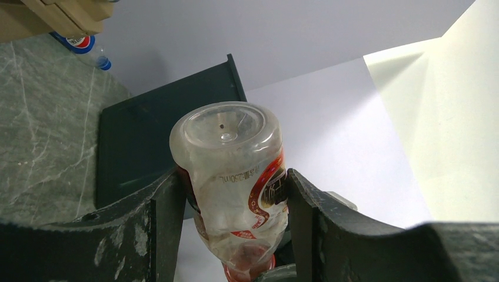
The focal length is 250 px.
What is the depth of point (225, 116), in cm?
14.0
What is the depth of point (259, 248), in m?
0.15
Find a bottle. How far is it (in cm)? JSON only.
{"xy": [226, 138], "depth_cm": 13.1}
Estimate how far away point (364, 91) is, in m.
0.97
